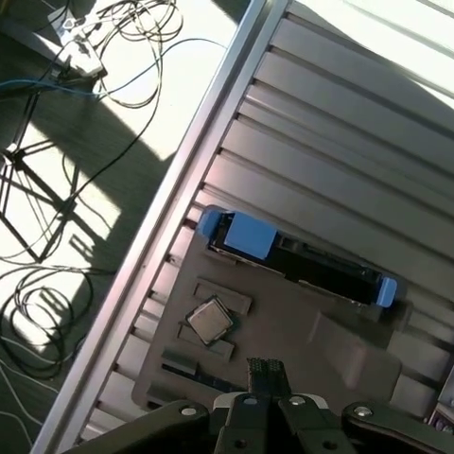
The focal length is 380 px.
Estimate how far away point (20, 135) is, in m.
1.19
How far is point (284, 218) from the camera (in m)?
0.38
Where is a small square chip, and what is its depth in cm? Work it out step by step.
Pixel: (210, 321)
Endpoints: (199, 305), (222, 335)
Size in the image = sqrt((222 - 199)**2 + (335 - 305)**2) = 38 px
Real size ~ 3.6 cm
Depth = focal length * real size / size in the image = 380 * 3.6 / 38 = 36.0 cm
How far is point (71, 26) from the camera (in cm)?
119.7
